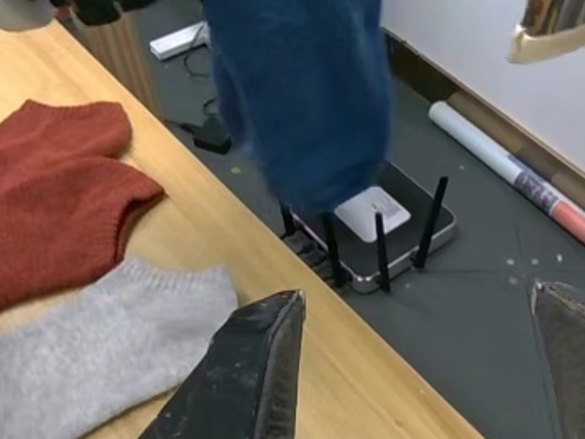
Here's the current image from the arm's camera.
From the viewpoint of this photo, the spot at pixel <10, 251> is 40 centimetres away.
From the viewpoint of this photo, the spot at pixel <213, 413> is 7 centimetres away.
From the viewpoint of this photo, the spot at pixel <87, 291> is 38 centimetres away.
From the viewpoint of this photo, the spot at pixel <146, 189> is 43 centimetres away.
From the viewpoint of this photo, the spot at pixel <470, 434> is 30 centimetres away.
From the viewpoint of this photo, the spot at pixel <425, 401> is 32 centimetres away.
